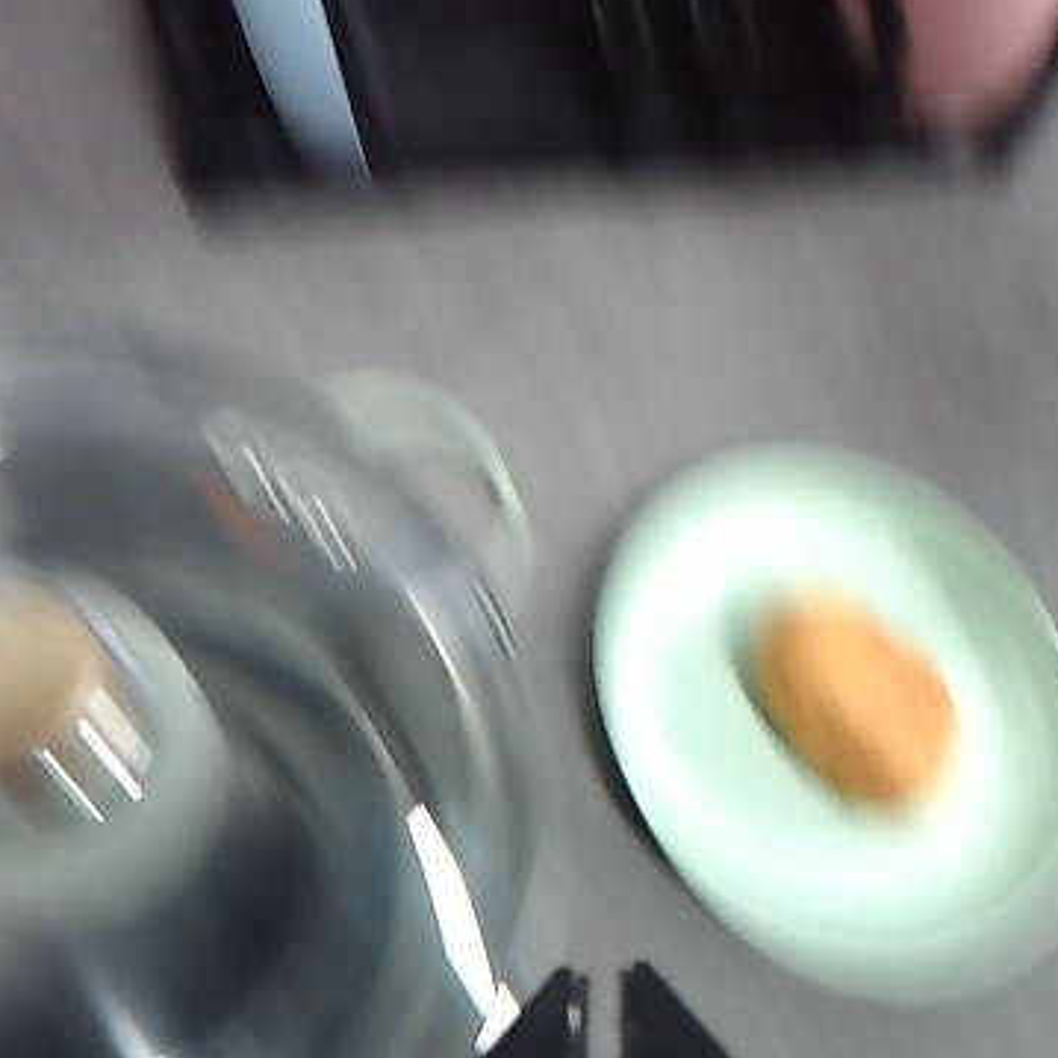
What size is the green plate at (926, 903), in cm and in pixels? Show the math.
True span ≈ 24.6 cm
Edge pixels: (716, 457), (981, 987)
Span in the image = sqrt((981 - 716)^2 + (987 - 457)^2) = 593 px
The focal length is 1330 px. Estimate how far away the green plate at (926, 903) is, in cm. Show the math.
Distance from the camera = focal length * true span / span in the image = 1330 * 24.6 / 593 = 55.2 cm
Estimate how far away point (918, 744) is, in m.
0.500
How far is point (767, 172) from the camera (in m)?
0.652
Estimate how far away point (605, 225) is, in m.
0.616
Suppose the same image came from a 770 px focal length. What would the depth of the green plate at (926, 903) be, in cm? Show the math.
Distance from the camera = focal length * true span / span in the image = 770 * 24.6 / 593 = 31.9 cm
